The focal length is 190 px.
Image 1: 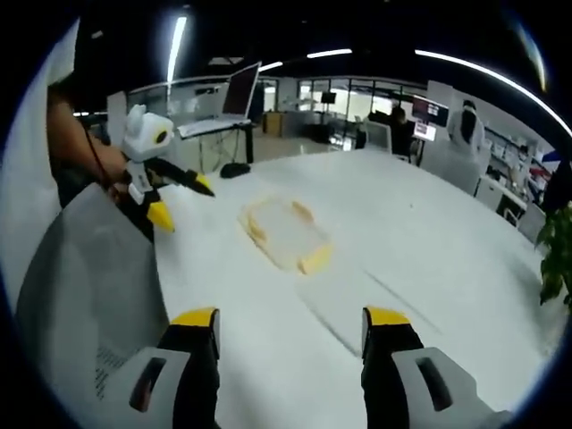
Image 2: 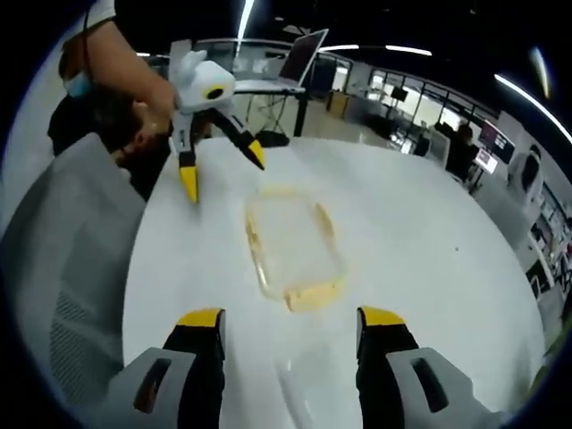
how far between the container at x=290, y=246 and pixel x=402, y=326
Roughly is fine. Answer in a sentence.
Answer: That's roughly 19 cm.
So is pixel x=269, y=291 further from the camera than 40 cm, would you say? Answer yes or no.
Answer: no
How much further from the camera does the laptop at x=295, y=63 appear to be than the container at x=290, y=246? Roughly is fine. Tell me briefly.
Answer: 28 cm behind.
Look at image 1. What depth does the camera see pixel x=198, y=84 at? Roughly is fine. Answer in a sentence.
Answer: It's roughly 410 cm from the lens.
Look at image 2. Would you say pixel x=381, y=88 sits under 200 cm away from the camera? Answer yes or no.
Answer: no
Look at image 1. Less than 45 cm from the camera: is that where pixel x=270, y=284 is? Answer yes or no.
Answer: yes
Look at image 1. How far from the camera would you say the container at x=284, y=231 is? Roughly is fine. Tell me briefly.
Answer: About 34 cm from the camera.
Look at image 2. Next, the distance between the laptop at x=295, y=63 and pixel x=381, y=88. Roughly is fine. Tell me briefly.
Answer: 525 cm or so.
